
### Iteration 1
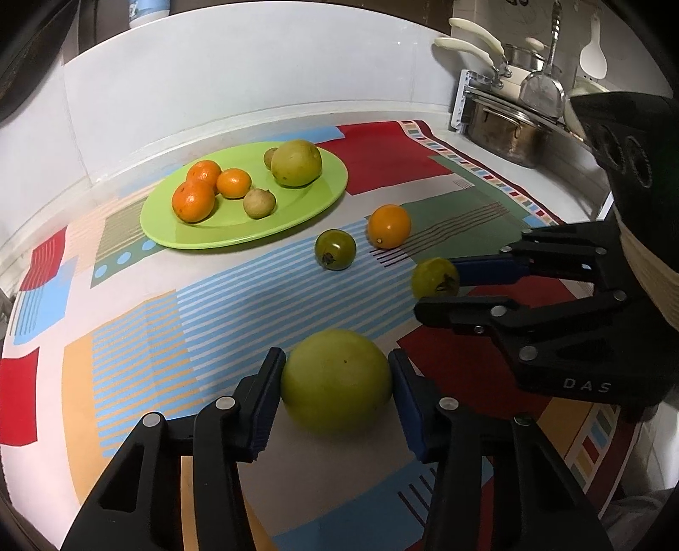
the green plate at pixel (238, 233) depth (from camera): 7.1 in
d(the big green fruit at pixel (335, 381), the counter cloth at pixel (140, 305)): 6.4 in

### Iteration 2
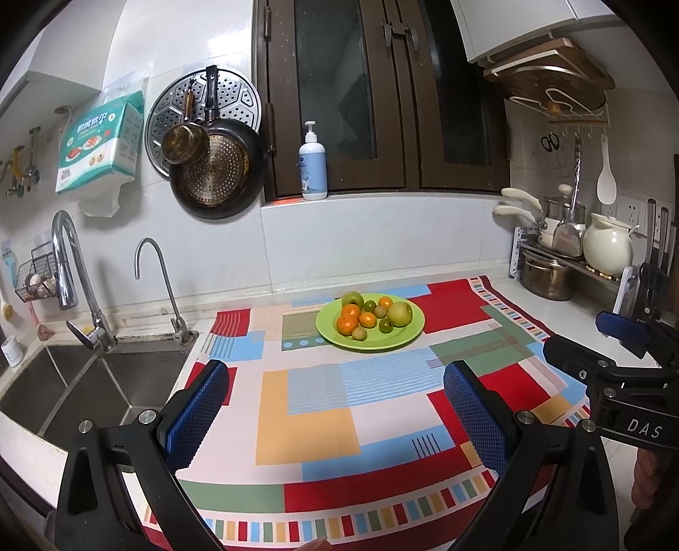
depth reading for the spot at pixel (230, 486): 8.4 in
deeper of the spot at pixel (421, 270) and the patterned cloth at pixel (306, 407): the spot at pixel (421, 270)
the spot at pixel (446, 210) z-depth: 24.1 in
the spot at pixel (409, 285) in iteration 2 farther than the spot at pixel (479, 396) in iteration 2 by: 22.6 in
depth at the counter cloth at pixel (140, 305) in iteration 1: 6.1 in
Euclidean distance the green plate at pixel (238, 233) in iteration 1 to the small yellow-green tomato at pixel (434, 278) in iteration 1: 5.4 in
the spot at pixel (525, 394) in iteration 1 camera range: 4.8 in
